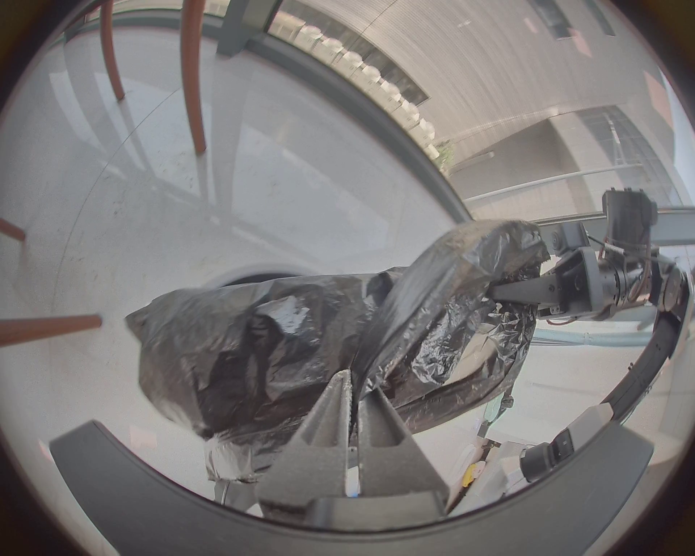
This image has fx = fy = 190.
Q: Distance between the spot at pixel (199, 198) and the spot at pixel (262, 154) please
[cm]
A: about 17.2 cm
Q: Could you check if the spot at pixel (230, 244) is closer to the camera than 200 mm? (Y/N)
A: N
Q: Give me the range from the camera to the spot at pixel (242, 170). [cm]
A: about 34.2 cm
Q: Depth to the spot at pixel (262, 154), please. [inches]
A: about 14.3 in
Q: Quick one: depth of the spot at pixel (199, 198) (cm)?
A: about 29.8 cm
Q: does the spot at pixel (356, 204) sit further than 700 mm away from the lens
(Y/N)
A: N
